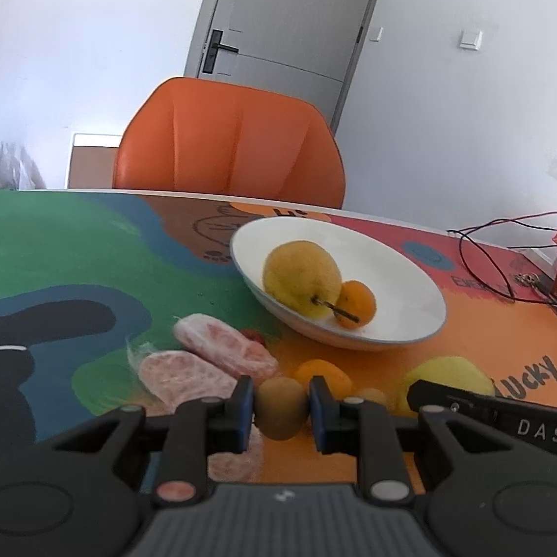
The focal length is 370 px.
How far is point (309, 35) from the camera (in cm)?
154.7
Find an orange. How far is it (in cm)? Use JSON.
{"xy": [357, 299], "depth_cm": 28.0}
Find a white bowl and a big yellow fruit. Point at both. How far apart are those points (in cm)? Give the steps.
White bowl: at (411, 305), depth ≈ 33.8 cm
Big yellow fruit: at (300, 273), depth ≈ 25.4 cm
Difference in the image plane ≈ 11.5 cm
Depth difference = 33.8 - 25.4 = 8.4 cm
Total distance = √(difference in the image plane² + depth difference²) = √(11.5² + 8.4²) = 14.2 cm
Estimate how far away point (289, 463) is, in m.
0.191
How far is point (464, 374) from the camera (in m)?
0.203
